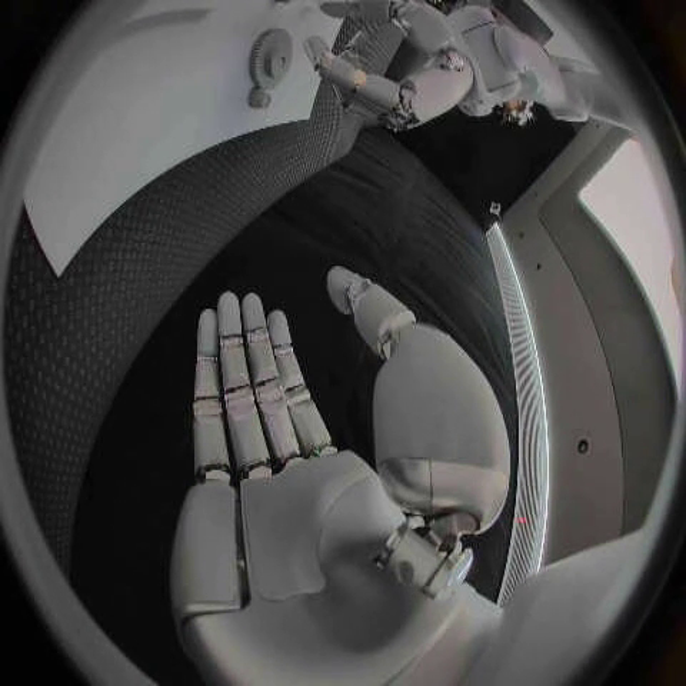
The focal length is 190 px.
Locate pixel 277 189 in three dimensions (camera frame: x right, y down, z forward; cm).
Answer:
(-12.5, -25.3, 33.8)

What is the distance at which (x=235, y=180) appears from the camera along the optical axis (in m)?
0.206

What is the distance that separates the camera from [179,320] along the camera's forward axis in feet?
0.705

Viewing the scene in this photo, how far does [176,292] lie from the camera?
20.3 cm

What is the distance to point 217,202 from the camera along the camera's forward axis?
19.9 centimetres

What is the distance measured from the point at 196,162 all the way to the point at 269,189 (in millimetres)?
195

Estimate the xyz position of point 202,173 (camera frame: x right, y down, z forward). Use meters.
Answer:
(-0.150, -0.148, 0.147)

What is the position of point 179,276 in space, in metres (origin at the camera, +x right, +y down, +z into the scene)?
(-0.210, -0.069, 0.196)

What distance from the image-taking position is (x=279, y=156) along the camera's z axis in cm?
26.8

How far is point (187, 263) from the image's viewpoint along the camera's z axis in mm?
203

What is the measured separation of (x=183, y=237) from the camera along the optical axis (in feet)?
0.565

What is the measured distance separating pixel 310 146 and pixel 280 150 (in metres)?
0.129

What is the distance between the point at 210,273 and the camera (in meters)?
0.254

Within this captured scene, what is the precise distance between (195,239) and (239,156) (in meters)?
0.105

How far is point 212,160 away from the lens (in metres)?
0.149
